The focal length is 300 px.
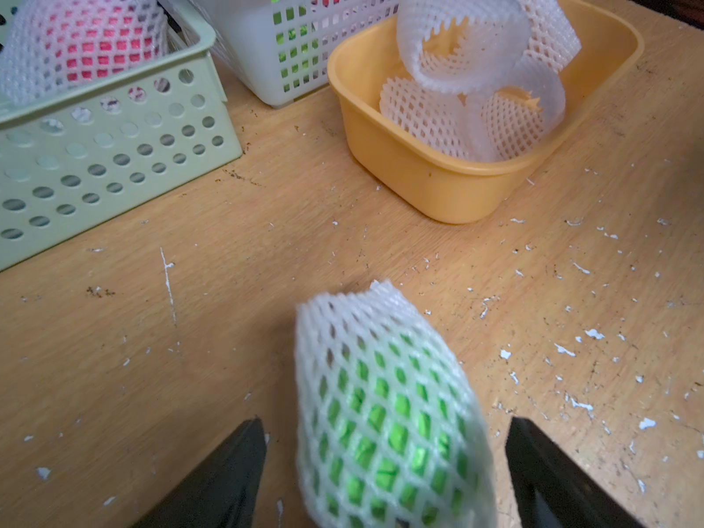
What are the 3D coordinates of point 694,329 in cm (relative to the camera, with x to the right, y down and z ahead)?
(22.3, 4.0, 17.1)

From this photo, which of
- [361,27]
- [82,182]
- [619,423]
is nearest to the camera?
[619,423]

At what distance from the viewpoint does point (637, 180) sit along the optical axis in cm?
23.2

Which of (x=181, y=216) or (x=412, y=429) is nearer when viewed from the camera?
(x=412, y=429)

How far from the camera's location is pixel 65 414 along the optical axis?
0.172 meters

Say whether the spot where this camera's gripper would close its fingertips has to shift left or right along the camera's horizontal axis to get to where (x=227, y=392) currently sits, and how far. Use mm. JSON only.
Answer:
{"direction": "left", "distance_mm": 78}

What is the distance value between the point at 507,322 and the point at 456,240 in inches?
2.50

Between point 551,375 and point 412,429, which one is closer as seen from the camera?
point 412,429

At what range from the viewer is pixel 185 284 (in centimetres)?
20.6

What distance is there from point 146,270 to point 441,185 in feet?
0.662

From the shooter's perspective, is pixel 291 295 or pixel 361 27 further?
pixel 361 27

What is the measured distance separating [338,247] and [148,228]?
13.8cm

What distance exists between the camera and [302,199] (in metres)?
0.236

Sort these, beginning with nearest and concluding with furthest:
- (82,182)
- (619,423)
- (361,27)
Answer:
(619,423) < (82,182) < (361,27)

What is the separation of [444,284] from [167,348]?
17.5 cm

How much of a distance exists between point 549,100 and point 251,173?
0.224 m

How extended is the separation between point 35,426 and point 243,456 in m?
0.157

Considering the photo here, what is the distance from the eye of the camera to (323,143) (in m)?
0.264

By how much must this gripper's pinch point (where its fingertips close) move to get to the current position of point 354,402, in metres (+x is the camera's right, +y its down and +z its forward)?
(-0.008, -0.006, 0.010)

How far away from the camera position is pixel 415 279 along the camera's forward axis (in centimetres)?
19.9

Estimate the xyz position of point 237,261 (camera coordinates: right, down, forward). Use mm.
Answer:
(-77, -1, 212)

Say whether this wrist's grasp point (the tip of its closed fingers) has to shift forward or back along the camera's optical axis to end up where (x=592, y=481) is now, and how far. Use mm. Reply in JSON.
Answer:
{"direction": "back", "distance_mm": 35}

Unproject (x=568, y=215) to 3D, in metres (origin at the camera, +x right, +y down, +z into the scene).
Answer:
(0.170, -0.036, 0.218)

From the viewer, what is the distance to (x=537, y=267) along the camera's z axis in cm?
19.8

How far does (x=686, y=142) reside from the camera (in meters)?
0.252

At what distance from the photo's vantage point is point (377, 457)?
0.303 ft

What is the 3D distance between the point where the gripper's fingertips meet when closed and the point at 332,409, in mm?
20
